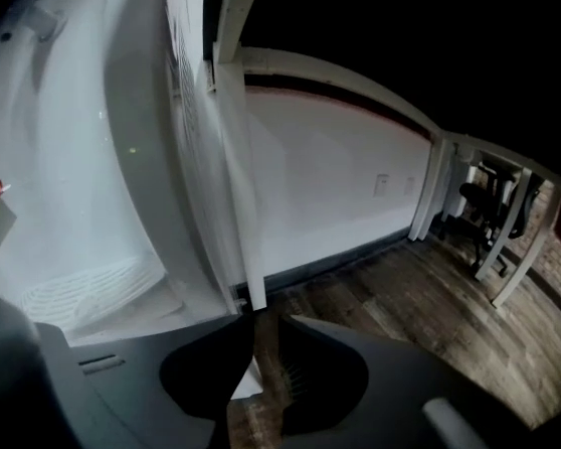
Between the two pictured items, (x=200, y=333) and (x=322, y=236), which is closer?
(x=200, y=333)

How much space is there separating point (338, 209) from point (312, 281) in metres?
0.306

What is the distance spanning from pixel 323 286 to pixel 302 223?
0.292 m

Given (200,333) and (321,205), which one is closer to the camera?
(200,333)

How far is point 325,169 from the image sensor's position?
43.4 centimetres

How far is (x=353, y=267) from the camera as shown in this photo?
0.673 meters

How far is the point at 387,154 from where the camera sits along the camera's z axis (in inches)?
20.42

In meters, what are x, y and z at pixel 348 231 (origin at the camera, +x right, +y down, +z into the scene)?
(0.274, 0.024, 0.591)

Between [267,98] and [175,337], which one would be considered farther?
[267,98]

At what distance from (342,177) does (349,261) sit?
0.407 m

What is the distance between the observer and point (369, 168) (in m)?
0.505

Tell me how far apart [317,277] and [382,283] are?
1.000 feet

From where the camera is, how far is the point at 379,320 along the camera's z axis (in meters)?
0.441

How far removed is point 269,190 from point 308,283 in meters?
0.412

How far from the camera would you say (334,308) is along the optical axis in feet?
1.623

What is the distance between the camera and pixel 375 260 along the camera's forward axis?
715 millimetres

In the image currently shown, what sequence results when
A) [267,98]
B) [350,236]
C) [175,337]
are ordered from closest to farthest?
1. [175,337]
2. [267,98]
3. [350,236]

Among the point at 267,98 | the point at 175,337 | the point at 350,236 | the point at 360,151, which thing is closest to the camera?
the point at 175,337

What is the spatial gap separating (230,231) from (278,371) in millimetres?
411

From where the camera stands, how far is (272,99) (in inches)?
11.89

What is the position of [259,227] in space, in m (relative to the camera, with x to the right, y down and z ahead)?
(-0.058, 0.007, 0.423)

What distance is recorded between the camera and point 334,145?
1.356ft

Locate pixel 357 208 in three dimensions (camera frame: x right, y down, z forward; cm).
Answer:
(29.7, -6.2, 56.1)
